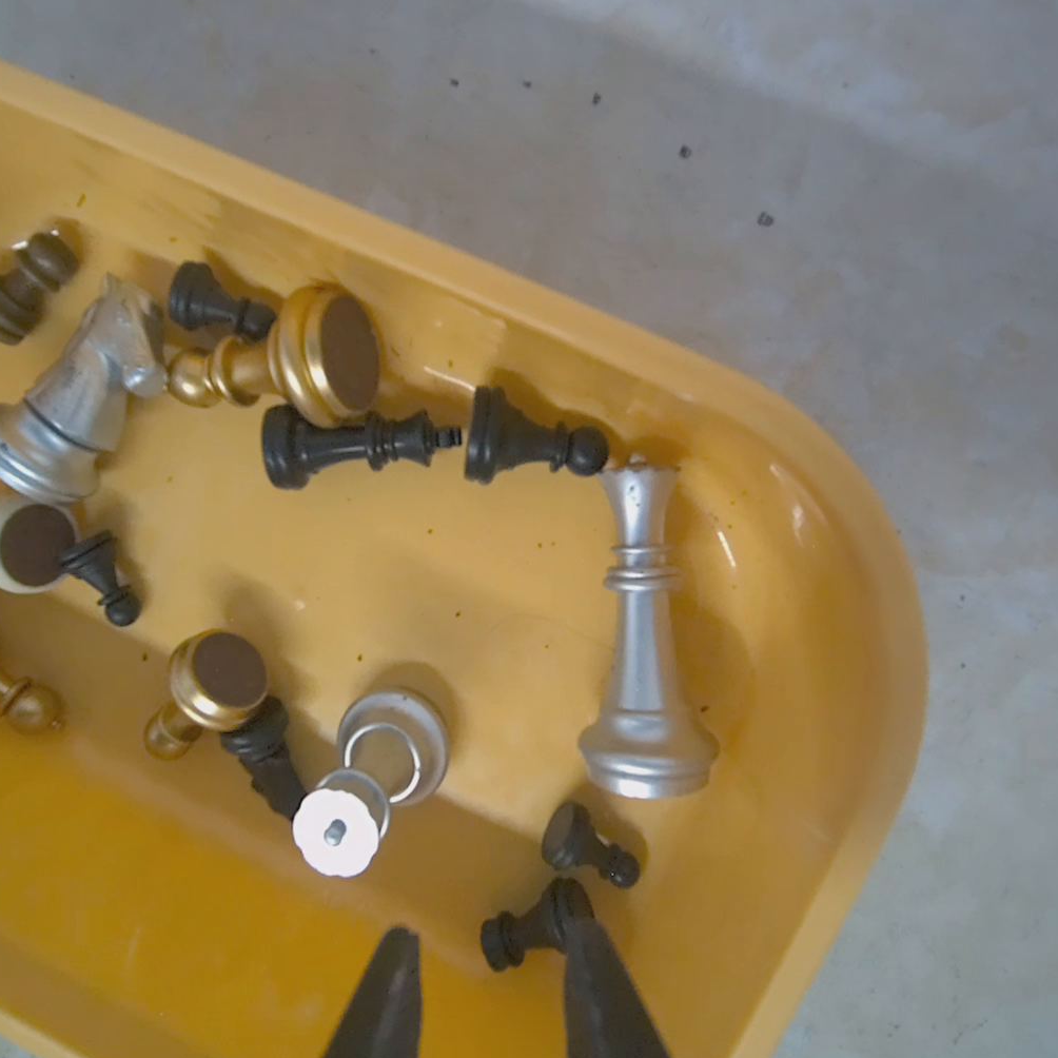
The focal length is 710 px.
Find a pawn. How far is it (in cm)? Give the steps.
Position in the image: (504, 442)
Edges: (469, 432), (609, 447)
Span in pixels = √((609 − 469)² + (447 − 432)²) = 141 px
Actual span ≈ 3.2 cm
Distance = focal length × actual span ÷ span in pixels = 710 × 3.2 ÷ 141 = 16.1 cm
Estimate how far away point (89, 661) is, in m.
0.203
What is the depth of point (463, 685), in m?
0.185
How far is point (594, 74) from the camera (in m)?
0.163
